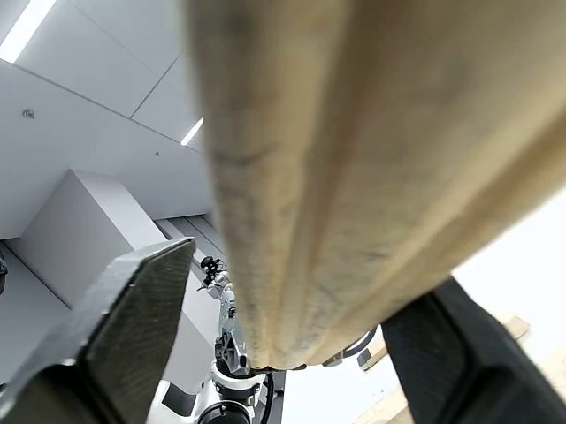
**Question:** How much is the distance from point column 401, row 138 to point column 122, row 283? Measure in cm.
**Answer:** 6.4 centimeters.

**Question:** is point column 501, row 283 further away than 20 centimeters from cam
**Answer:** Yes.

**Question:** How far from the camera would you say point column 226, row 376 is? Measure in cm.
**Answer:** 35.0 centimeters.

